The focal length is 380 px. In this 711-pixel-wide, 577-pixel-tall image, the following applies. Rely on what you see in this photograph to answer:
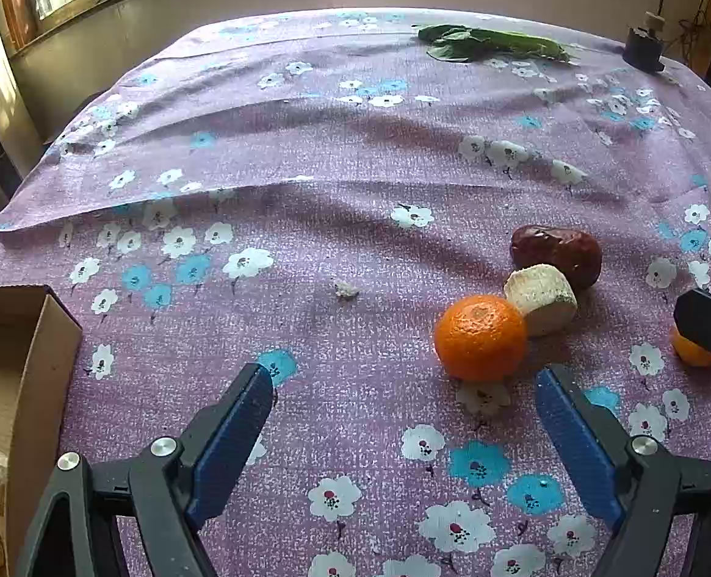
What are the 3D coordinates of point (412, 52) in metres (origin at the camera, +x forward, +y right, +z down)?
(0.357, 0.057, -0.264)

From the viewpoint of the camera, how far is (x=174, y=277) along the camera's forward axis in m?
0.199

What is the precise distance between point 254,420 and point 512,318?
98 millimetres

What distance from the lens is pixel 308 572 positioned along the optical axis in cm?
11.2

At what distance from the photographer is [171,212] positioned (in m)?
0.221

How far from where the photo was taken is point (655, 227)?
0.584ft

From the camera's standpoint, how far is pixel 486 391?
146 mm

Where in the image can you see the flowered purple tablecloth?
(345, 158)

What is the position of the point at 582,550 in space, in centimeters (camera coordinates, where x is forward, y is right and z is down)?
(10.1, 8.4, 10.7)

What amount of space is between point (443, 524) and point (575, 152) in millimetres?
261

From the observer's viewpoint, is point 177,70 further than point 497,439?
Yes

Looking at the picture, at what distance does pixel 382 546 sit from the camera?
11.5cm

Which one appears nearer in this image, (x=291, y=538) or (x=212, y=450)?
(x=212, y=450)

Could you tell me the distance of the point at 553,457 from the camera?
12.6 cm

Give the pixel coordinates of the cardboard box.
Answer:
(9,341)

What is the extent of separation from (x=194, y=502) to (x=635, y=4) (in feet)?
4.927

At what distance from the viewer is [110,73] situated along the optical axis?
1139 millimetres

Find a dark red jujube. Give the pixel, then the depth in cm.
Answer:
[555,250], 15.6 cm

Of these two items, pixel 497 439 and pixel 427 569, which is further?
pixel 497 439

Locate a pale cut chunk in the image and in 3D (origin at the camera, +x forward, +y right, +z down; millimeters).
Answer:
[543,299], at (141, 77, 5)

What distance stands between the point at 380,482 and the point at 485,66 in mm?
388
